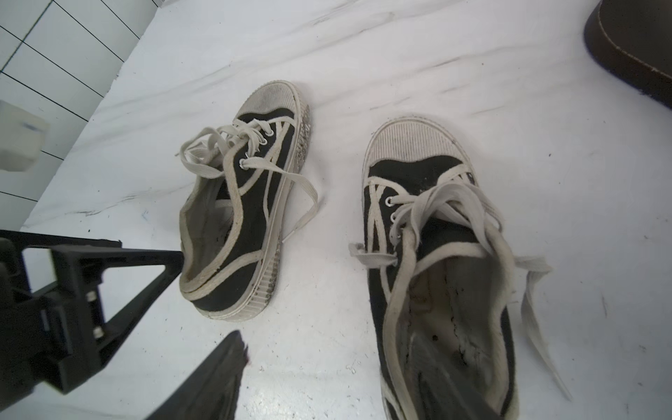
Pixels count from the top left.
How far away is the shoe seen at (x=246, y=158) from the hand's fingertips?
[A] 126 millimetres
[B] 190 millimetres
[B]
